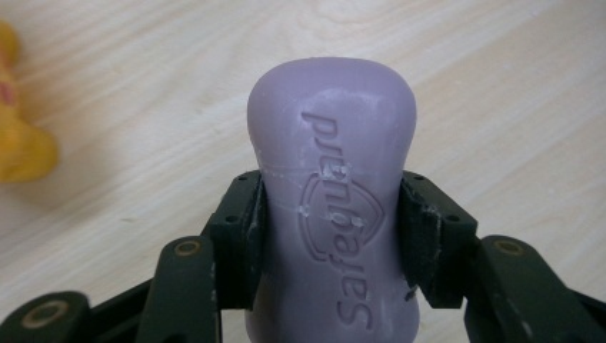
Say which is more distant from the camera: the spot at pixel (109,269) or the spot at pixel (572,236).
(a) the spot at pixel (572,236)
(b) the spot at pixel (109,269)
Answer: a
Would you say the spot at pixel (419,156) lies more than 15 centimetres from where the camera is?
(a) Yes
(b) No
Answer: a
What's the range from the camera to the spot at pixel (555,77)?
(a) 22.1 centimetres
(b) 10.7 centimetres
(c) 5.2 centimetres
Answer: a
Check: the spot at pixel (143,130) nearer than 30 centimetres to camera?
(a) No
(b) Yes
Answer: b
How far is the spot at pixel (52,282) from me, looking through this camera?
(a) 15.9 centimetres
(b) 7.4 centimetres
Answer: a
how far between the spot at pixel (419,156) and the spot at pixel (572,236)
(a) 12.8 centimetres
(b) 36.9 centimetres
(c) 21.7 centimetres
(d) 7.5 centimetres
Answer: a
